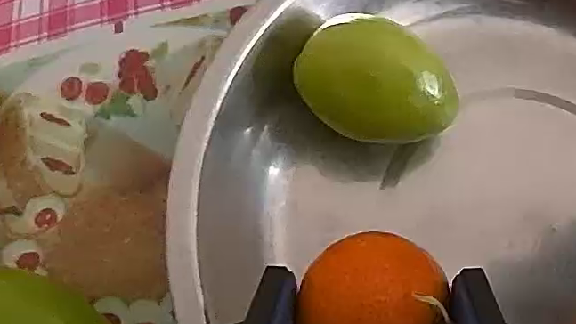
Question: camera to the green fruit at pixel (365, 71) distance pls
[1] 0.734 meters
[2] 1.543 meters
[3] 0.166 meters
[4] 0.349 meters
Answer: [3] 0.166 meters

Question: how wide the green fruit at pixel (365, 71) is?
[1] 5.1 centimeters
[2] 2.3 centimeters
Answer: [1] 5.1 centimeters

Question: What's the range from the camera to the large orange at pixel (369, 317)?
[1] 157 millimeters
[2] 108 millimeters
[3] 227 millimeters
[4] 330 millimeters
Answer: [2] 108 millimeters

